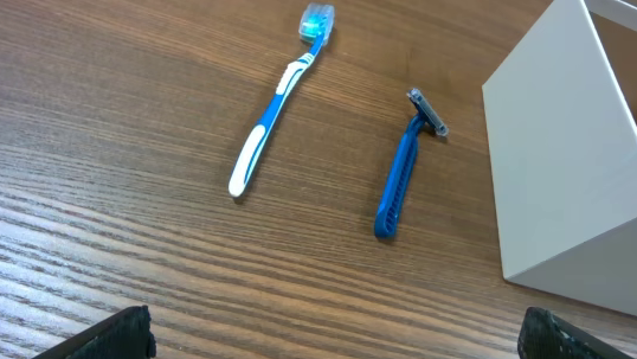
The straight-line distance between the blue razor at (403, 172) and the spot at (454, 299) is 3.3 inches.
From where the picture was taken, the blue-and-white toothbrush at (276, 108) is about 9.7 inches away.
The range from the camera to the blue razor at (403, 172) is 9.8 inches.
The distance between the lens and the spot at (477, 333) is 8.3 inches.
